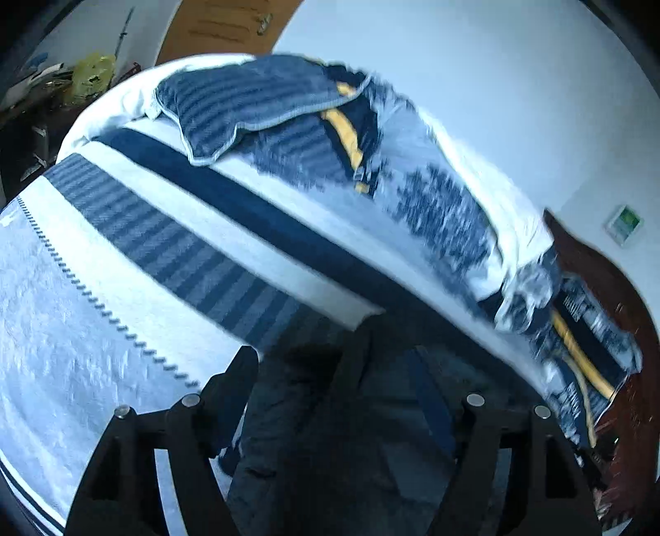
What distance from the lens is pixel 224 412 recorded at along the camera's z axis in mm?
71

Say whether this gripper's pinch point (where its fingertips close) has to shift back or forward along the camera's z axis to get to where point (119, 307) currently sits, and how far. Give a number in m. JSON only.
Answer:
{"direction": "forward", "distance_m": 0.078}

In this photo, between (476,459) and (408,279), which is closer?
(476,459)

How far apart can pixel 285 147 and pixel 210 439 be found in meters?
0.62

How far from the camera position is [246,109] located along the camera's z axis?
0.42m

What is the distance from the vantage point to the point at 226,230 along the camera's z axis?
1.177ft

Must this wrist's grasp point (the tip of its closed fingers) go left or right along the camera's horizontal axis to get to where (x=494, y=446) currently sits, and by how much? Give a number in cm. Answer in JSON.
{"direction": "right", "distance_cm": 4.7}

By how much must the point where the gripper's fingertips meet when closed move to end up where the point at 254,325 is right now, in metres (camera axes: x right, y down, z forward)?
(-0.092, 0.016, 0.162)

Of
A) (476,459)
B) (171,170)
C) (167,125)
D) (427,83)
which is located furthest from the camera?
(427,83)

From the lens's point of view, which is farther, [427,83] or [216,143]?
[427,83]

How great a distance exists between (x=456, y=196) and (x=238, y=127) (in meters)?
0.56

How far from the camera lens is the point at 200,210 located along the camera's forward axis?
13.96 inches

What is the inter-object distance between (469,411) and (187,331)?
0.27m

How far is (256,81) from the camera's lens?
1.428ft

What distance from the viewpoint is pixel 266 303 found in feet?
1.05

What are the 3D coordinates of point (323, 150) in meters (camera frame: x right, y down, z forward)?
(-0.017, -0.330, 0.565)

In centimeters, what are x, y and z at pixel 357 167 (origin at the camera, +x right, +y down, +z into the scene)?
(7.2, -31.3, 63.1)

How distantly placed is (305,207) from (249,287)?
9.49 inches

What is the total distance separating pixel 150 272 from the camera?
0.26 meters

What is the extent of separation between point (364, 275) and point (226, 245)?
24.1 cm

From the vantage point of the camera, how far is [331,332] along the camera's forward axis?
340 millimetres

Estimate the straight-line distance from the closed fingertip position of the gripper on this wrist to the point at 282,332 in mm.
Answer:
186

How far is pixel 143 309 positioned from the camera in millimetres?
226

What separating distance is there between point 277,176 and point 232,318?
14.28 inches

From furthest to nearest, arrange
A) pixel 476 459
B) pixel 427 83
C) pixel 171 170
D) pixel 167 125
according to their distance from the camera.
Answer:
pixel 427 83 → pixel 167 125 → pixel 171 170 → pixel 476 459

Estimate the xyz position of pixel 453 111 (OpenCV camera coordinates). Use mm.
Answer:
(719, -1011, 1098)
